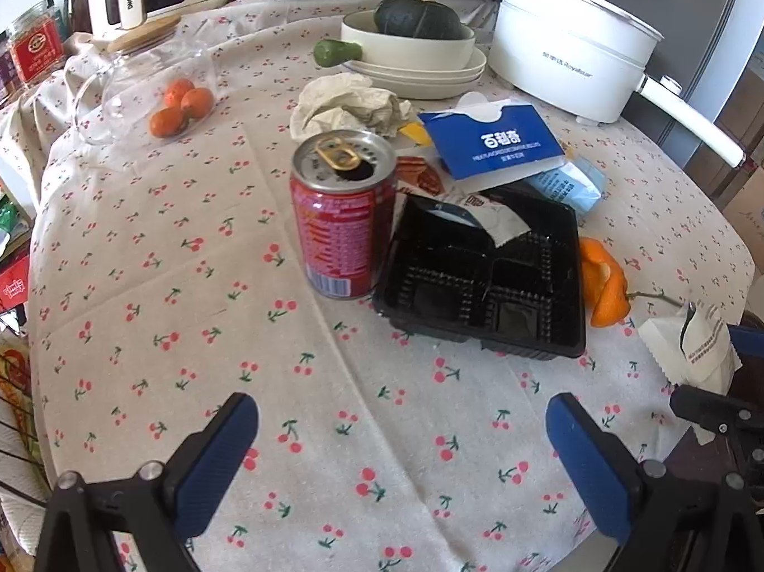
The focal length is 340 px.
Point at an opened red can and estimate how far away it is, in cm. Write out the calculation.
Position in the image: (342, 223)
Edges: (294, 217), (394, 212)
Size in the image = √((394 − 294)² + (217 − 212)²) = 100 px
Physical size ≈ 4.7 cm
Depth = focal length × physical size ÷ size in the image = 340 × 4.7 ÷ 100 = 16.0 cm
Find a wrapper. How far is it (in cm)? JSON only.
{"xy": [694, 348], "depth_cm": 13.1}
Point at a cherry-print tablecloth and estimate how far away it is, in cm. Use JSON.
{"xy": [192, 284], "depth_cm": 19.4}
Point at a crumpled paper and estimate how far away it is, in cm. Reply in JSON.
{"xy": [348, 106], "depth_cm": 25.0}
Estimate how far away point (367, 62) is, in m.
0.286
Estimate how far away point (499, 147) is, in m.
0.192
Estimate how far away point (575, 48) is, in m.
0.283
